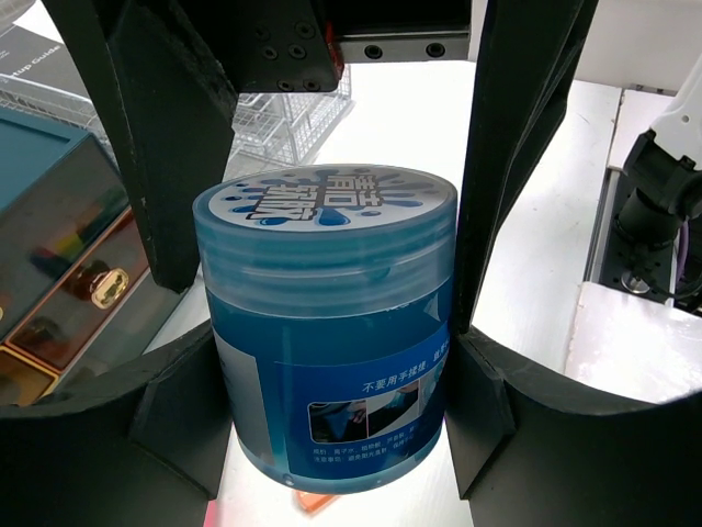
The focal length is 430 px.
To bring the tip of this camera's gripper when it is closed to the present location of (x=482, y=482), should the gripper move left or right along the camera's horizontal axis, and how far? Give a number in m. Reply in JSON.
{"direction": "right", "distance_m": 0.033}

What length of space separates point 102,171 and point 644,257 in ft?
1.90

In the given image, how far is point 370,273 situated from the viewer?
8.3 cm

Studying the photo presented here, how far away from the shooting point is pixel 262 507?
0.39m

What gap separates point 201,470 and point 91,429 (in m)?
0.05

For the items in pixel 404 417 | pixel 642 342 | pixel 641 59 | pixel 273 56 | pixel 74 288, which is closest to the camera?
pixel 404 417

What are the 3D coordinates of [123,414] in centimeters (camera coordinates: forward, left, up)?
(7.0, 3.8, -2.4)

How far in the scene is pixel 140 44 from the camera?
0.359ft

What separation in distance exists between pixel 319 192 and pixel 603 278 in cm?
48.9

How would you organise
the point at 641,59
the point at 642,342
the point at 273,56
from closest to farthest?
the point at 273,56, the point at 642,342, the point at 641,59

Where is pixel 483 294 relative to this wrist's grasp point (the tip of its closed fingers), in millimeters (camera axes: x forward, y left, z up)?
(348, -155, -13)

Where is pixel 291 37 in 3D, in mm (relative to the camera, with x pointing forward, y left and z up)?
(133, 20, 72)

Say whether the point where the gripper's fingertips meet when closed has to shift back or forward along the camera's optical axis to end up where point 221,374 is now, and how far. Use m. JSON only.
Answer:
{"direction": "back", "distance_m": 0.032}

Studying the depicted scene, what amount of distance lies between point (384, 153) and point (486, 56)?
22.86 inches

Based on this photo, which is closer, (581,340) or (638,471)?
(638,471)

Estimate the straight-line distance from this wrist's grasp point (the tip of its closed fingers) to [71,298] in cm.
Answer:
33.3

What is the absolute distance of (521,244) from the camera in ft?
1.75

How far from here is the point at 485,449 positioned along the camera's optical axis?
0.09m

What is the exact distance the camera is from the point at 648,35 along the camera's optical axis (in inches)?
24.44

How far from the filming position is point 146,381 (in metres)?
0.08

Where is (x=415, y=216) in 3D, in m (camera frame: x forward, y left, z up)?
(0.085, -0.012, 0.010)

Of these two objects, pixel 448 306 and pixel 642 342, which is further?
pixel 642 342

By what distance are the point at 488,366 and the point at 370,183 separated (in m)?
0.05

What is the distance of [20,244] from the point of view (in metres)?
0.32

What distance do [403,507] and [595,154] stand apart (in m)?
0.54

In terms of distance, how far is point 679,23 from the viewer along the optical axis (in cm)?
59.6

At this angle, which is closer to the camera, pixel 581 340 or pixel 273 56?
pixel 273 56
